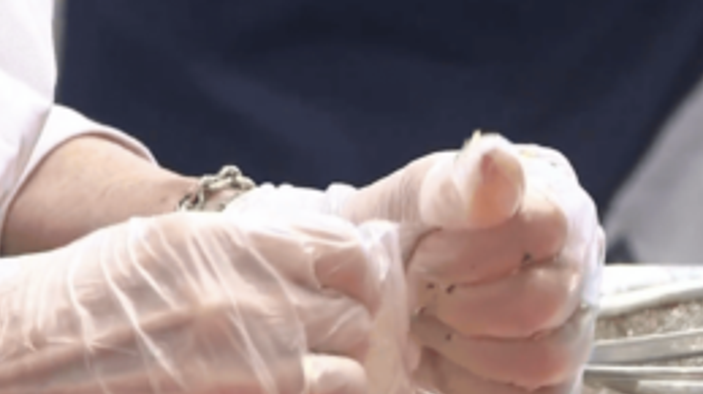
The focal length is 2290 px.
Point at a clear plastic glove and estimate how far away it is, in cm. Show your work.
Pixel: (487, 273)
Edges: (403, 169), (579, 389)
Span in the image = sqrt((579 - 403)^2 + (389 - 169)^2) = 282 px
True span: about 10.6 cm
Distance = focal length * true span / span in the image = 2290 * 10.6 / 282 = 86.1 cm
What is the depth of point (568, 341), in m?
0.88
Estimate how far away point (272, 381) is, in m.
0.77
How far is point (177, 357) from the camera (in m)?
0.77
